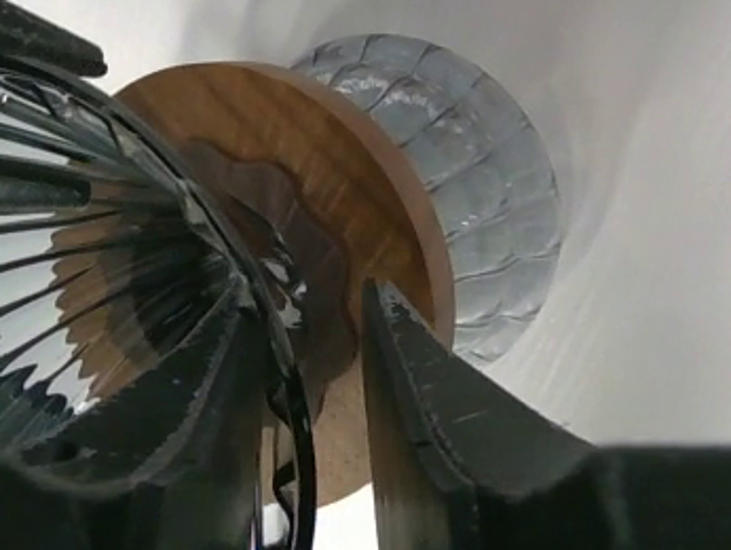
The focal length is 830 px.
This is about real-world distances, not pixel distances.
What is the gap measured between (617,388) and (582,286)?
0.03 metres

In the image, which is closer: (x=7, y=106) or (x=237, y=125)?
(x=7, y=106)

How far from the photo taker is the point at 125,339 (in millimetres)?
192

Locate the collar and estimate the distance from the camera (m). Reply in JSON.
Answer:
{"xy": [288, 144], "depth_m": 0.161}

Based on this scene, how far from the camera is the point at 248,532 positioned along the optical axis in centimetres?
11.8

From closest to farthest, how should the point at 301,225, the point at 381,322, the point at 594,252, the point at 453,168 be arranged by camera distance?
1. the point at 381,322
2. the point at 301,225
3. the point at 453,168
4. the point at 594,252

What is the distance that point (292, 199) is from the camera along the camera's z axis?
16.2 cm

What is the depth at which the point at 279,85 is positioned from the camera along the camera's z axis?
0.531ft

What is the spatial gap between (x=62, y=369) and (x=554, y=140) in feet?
0.49

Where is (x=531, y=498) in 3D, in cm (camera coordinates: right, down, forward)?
(0.8, 1.1, 4.4)

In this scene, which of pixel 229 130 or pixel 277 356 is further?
pixel 229 130

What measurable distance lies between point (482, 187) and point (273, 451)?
0.12 metres

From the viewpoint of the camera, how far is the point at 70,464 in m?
0.07

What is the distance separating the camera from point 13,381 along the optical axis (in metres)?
0.18

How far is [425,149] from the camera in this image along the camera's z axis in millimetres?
214

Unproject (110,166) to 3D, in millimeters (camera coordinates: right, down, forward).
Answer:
(-46, -20, 147)

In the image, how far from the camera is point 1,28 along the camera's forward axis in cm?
12.3

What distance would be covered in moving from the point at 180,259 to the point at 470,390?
0.11 meters
